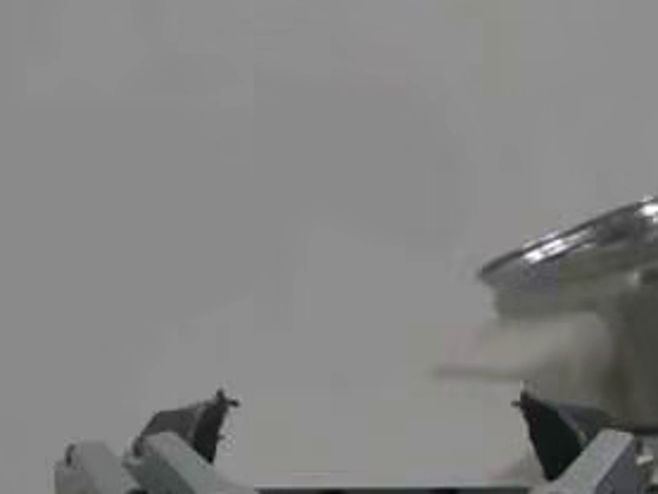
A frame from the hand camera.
### How far does the spot at (129, 362) lie from the point of view of this shot in centimeters? Leave out the unit.
61.0

### How much distance separates the camera from the spot at (552, 32) in centimeters? Leave out the unit.
73.0

### How far does the spot at (314, 400) lie from the point of view of this shot in centimeters? Leave out the unit.
64.4

### Depth check: which is nearer the camera, the spot at (395, 428) or the spot at (533, 340)?
spot at (533, 340)

